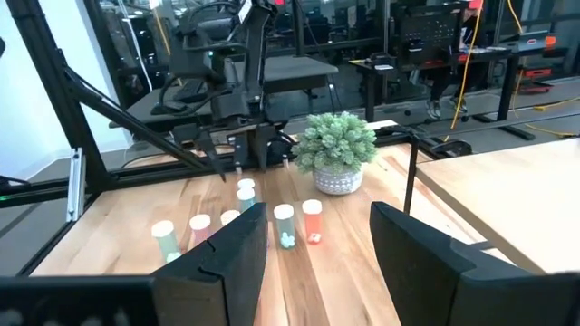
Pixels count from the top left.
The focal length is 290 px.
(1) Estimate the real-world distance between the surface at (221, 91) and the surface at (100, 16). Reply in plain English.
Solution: That's roughly 343.1 centimetres.
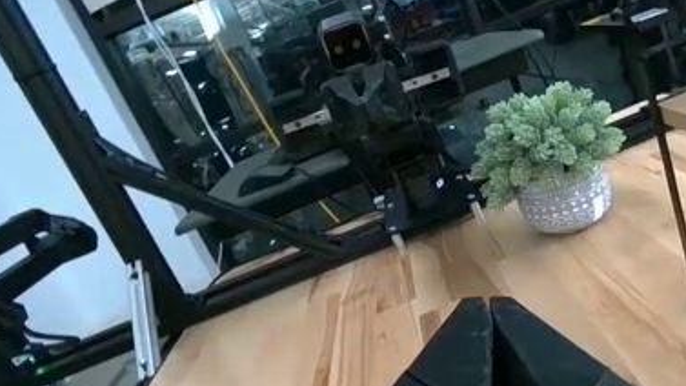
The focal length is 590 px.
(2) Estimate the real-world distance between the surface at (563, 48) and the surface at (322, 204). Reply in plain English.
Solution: That's roughly 305.0 centimetres.
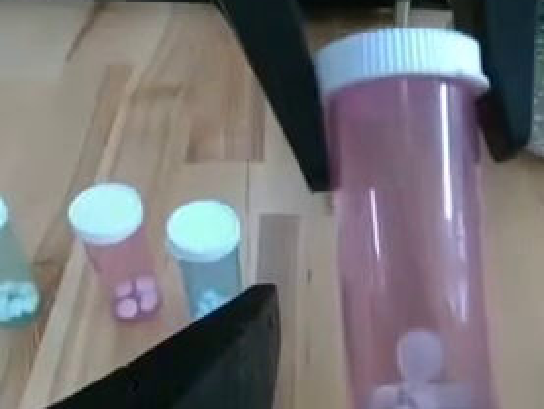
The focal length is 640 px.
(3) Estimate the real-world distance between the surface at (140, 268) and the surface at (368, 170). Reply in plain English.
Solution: That's roughly 19.1 centimetres.
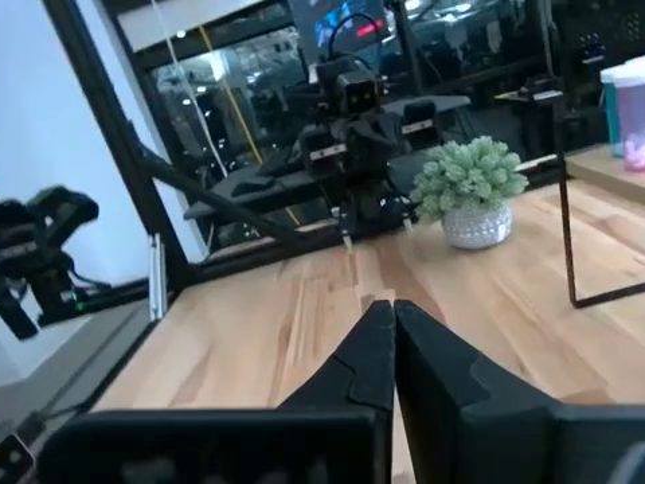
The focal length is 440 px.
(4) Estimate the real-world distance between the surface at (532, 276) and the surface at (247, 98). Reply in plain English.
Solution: That's roughly 335.1 centimetres.
